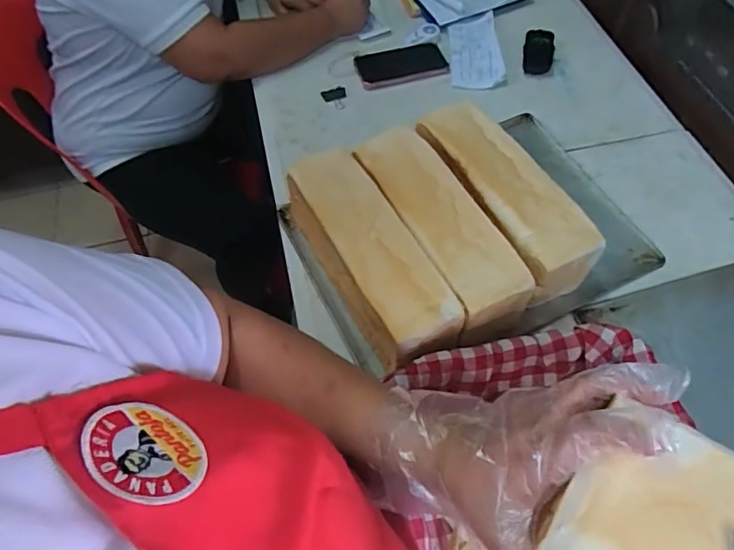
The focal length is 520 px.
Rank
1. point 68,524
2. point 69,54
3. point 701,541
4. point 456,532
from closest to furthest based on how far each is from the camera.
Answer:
1. point 68,524
2. point 701,541
3. point 456,532
4. point 69,54

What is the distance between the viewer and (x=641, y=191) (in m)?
0.793

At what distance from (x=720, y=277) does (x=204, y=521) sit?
738 millimetres

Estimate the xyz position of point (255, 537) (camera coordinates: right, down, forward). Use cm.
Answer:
(-4.9, 11.5, 22.7)

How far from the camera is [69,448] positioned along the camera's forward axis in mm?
193

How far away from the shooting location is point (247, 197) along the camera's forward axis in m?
1.100

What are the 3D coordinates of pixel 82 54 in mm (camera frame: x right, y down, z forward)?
(-475, -368, 871)

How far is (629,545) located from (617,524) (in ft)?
0.036

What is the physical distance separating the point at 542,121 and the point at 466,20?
278mm

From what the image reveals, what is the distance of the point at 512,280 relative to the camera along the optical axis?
58.2 centimetres

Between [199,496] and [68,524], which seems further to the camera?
[199,496]

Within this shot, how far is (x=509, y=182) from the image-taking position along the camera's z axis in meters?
0.654

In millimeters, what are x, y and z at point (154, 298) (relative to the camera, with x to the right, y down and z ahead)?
(-125, 14, 307)

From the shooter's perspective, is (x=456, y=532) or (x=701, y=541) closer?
(x=701, y=541)

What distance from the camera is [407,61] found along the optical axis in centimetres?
96.1

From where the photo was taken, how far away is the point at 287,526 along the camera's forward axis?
0.794 ft

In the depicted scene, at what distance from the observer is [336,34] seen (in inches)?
37.84

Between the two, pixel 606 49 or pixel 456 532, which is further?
pixel 606 49

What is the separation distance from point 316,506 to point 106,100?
90.1 centimetres

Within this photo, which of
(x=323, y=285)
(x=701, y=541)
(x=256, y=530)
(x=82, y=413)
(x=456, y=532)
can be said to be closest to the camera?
(x=82, y=413)

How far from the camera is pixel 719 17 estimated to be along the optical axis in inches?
35.00

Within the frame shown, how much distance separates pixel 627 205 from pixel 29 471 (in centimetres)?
80.9

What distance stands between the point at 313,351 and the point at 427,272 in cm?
22.5
